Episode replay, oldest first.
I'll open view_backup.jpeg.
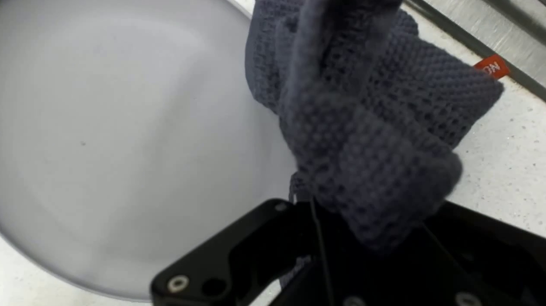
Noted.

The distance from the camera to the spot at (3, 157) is 9.6 in.
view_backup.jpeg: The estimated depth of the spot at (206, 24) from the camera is 8.2 in.
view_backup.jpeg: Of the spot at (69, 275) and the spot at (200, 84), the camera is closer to the spot at (200, 84).
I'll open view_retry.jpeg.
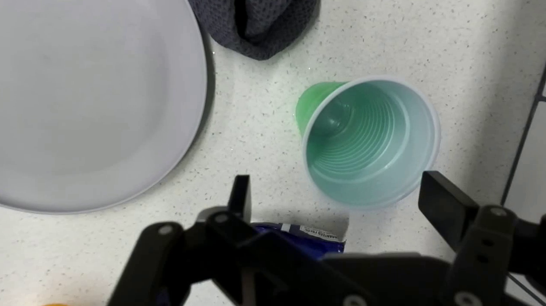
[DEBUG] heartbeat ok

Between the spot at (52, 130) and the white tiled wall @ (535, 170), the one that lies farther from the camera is the white tiled wall @ (535, 170).
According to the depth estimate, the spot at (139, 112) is 11.3 in from the camera.
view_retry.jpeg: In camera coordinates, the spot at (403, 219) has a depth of 14.5 in.
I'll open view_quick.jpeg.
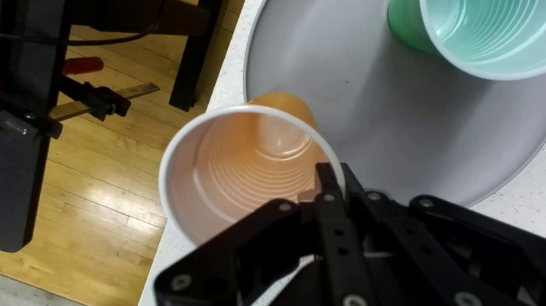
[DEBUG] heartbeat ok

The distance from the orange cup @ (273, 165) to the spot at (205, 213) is 2.8 in.
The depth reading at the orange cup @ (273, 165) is 9.5 in.
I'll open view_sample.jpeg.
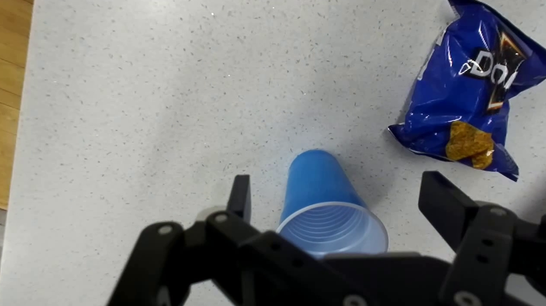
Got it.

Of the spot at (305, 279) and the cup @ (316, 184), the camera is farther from the cup @ (316, 184).
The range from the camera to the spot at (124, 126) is 12.9 in.
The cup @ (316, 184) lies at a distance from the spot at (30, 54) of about 11.3 in.
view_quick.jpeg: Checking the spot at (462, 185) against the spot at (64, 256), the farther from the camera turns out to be the spot at (64, 256).
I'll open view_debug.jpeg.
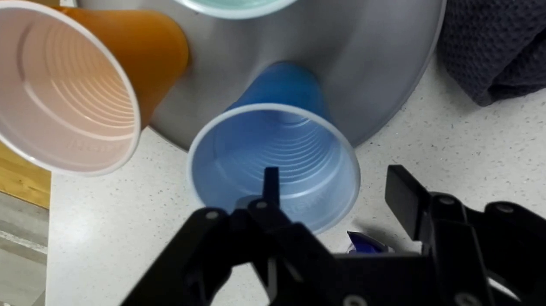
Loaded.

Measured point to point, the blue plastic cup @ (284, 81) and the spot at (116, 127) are 4.7 in apart.
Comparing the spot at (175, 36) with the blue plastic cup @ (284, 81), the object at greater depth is the spot at (175, 36).
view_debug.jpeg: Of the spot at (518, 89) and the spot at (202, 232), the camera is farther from the spot at (518, 89).
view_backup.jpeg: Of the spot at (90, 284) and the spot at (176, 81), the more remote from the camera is the spot at (90, 284).
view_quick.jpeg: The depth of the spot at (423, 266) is 3.2 in.
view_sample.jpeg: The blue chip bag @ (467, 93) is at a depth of 10.6 in.
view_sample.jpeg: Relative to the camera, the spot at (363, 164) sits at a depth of 13.9 in.
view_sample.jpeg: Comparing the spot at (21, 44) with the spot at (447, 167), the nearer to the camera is the spot at (447, 167).
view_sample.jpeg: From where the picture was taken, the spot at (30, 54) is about 11.6 in away.
